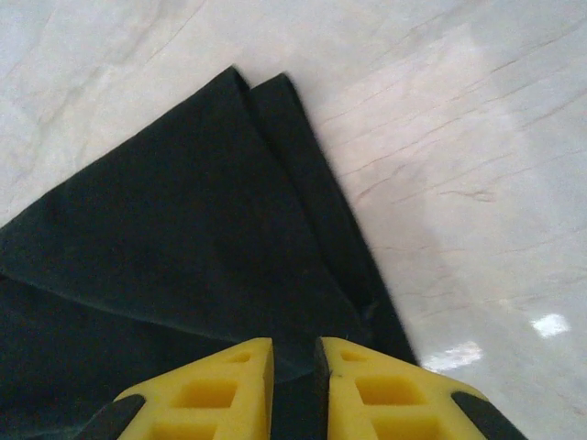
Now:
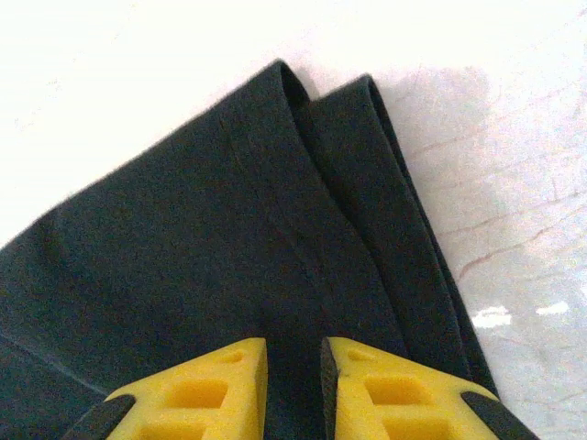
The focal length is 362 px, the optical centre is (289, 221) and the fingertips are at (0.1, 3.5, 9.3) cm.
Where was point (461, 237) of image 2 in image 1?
[353, 177]
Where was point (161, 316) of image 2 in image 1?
[143, 248]
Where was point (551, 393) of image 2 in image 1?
[420, 283]
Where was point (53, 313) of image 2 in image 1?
[57, 256]
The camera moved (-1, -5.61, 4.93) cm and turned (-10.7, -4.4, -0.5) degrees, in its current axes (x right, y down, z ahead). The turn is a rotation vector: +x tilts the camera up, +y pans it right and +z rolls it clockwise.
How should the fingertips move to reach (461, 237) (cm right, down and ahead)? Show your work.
Same point in image 1: (353, 177)
Lens distortion: small
Corrected for the turn = (353, 177) rotated by (10.7, 4.4, 0.5) degrees = (386, 105)
Disparity in y = 105 − 237 = -132 px
Pixels from centre = 105 − 221 = -116 px
Depth = (focal length × move down − pixels from centre × move ahead) / disparity = (362 × (-5.61) − (-116) × 4.93) / (-132) = (-2030.82 − (-571.88)) / (-132) = -1458.94 / (-132) = 11.1 cm
Right of the camera = (x − centre x) × depth / focal length = (461 − 289) × 11.1 / 362 = 5.3 cm
Down from the camera = (y − centre y) × depth / focal length = (237 − 221) × 11.1 / 362 = 0.5 cm
From the fingertips = (right, down, depth) − fingertips = (5.3, 0.5, 11.1) − (0.1, 3.5, 9.3) = (5.2, -3.0, 1.8) cm
Between the fingers? no
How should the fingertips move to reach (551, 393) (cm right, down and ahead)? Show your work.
Same point in image 1: (420, 283)
Lens distortion: small
Corrected for the turn = (420, 283) rotated by (10.7, 4.4, 0.5) degrees = (450, 217)
Disparity in y = 217 − 393 = -176 px
Pixels from centre = 217 − 221 = -4 px
Depth = (focal length × move down − pixels from centre × move ahead) / disparity = (362 × (-5.61) − (-4) × 4.93) / (-176) = (-2030.82 − (-19.72)) / (-176) = -2011.1 / (-176) = 11.4 cm
Right of the camera ≈ 8.4 cm
Down from the camera ≈ 5.5 cm
From the fingertips = (right, down, depth) − fingertips = (8.4, 5.5, 11.4) − (0.1, 3.5, 9.3) = (8.3, 2.0, 2.1) cm
Between the fingers? no
